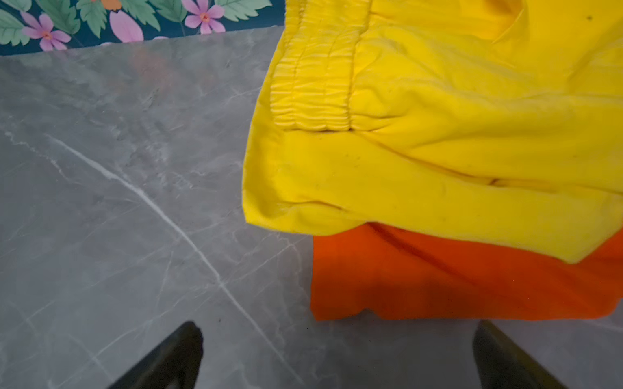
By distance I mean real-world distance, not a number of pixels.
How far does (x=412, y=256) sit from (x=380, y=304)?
3.1 cm

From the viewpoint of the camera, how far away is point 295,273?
0.586ft

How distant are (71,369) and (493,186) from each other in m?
0.248

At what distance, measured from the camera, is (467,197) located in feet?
0.426

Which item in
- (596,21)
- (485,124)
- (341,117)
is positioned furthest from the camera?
(596,21)

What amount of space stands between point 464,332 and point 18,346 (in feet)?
0.853

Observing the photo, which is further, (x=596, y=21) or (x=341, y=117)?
(x=596, y=21)

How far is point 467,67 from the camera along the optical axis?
0.509 ft

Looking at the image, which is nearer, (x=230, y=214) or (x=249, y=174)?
(x=249, y=174)

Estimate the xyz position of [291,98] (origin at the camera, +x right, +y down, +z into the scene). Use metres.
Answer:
(-0.011, -0.052, 0.156)

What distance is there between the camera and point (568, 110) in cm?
11.7

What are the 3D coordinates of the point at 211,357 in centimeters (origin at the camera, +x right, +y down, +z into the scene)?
(-5.4, 8.4, 16.0)

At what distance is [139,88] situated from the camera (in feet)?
1.075

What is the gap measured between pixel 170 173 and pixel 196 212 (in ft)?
0.172

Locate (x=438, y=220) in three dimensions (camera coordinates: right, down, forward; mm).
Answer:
(64, 12, 132)

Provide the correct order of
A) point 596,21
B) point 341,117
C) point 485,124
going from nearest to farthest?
point 485,124 < point 341,117 < point 596,21

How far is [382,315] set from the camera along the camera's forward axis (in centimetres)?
14.6

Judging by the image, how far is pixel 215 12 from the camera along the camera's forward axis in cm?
39.9

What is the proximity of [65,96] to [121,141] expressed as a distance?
5.23 inches

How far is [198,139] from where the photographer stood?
0.264 m

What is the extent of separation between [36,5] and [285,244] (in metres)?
0.514

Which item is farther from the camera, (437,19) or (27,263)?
(27,263)

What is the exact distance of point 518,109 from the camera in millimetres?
119
